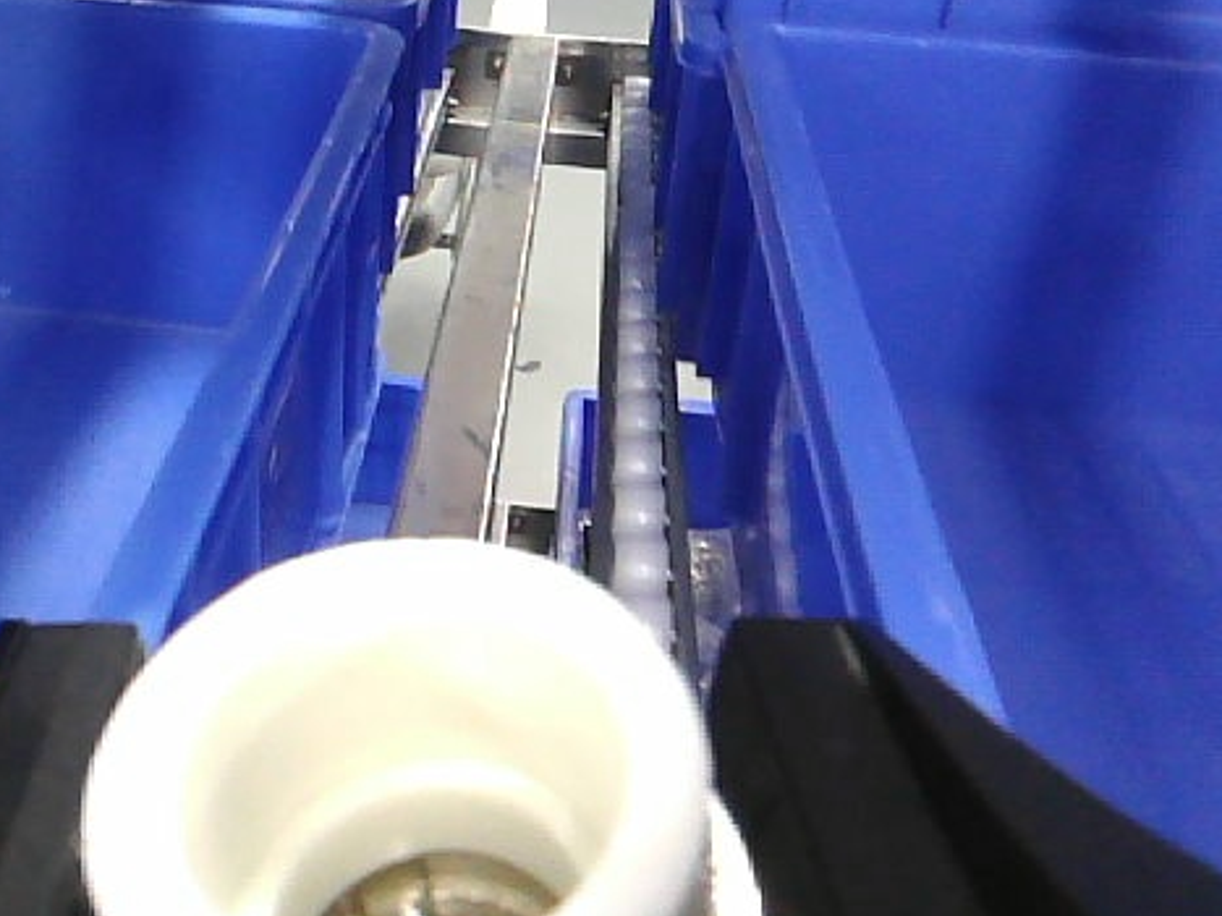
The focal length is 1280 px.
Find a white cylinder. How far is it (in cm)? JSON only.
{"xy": [380, 705], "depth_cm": 10.5}
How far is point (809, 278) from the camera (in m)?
0.362
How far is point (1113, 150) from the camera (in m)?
0.525
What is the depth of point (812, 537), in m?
0.314
